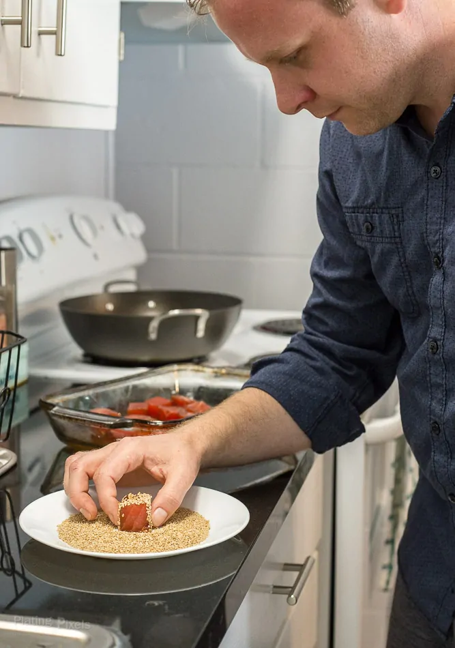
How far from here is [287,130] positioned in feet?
7.89

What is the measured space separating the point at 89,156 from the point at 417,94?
1.50 metres

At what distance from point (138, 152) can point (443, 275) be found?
156 cm

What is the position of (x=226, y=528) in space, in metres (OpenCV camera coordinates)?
(0.00, 0.22, 0.98)

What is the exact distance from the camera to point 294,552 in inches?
51.8

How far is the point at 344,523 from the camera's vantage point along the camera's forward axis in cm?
157

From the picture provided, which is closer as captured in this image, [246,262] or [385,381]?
[385,381]

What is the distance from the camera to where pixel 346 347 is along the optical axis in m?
1.24

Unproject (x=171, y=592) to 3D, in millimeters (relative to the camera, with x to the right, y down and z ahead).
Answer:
(-52, 248, 855)

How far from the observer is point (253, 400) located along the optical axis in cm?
121

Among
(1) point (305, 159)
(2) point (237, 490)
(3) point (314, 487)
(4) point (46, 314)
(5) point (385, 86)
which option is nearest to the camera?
(5) point (385, 86)

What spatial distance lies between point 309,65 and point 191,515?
493 millimetres

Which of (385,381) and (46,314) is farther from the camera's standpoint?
(46,314)

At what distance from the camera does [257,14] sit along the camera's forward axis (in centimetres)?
90

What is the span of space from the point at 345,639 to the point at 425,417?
1.98 ft

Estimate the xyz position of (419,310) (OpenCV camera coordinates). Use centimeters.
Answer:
(24, -2, 114)

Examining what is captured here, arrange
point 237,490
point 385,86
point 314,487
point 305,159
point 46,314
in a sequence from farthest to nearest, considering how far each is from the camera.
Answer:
point 305,159 > point 46,314 > point 314,487 > point 237,490 > point 385,86

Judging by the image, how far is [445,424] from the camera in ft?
3.56

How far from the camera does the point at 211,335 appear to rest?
1.71 meters

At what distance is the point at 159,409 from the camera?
1.31 m

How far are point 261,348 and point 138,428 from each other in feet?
2.50

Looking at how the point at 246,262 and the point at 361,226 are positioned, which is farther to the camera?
the point at 246,262

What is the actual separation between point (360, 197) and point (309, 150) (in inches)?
50.5
